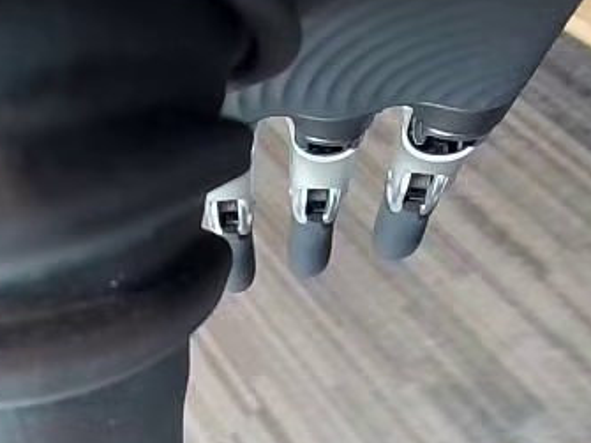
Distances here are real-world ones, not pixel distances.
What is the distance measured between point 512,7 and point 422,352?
0.583m

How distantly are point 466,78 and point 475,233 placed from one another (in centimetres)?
58.0

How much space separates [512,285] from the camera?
60.7 centimetres

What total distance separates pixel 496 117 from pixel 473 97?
2.6 centimetres

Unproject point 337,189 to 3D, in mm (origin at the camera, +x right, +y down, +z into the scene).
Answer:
(13, -9, 177)

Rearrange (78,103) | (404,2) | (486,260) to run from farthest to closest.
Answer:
(486,260) → (404,2) → (78,103)

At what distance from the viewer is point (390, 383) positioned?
2.050 feet

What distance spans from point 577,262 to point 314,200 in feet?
1.671

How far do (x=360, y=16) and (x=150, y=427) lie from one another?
5.9cm

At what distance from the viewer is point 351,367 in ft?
2.129

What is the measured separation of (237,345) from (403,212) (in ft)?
1.928

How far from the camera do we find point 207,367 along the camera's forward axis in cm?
73.3

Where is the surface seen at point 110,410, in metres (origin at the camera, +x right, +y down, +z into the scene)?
(-0.022, 0.023, 0.060)

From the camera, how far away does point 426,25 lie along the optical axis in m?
0.078

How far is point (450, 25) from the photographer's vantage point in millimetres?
79

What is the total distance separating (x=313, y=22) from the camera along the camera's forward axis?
0.232ft

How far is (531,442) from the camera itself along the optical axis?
1.819ft

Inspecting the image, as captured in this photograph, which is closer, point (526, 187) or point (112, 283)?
point (112, 283)

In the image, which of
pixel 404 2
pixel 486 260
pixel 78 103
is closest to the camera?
pixel 78 103

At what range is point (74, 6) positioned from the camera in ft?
0.151

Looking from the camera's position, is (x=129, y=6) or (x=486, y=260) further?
(x=486, y=260)

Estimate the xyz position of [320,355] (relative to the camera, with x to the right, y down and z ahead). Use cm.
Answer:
(3.3, 17.2, 66.9)

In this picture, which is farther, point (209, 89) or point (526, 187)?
point (526, 187)
